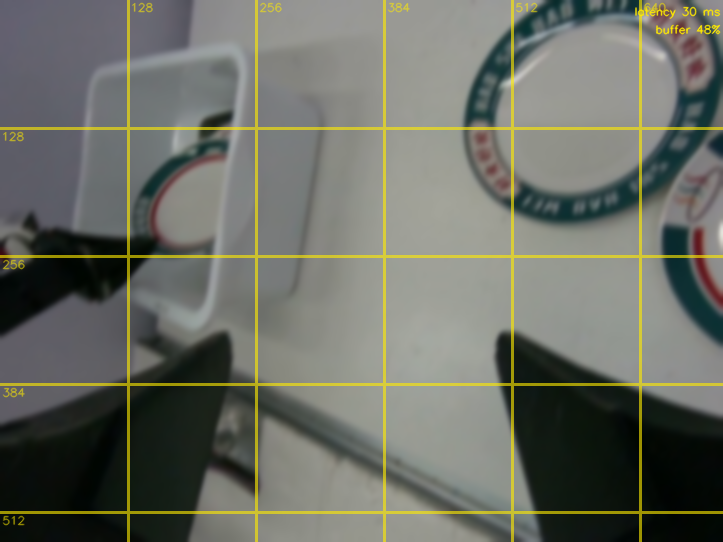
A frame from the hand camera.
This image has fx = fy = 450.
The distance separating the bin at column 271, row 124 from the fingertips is 41 centimetres.
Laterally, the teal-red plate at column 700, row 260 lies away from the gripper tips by 25 centimetres to the right.
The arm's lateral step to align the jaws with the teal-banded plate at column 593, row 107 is 20 centimetres to the right.
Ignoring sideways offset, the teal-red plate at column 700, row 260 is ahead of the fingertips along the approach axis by 14 centimetres.
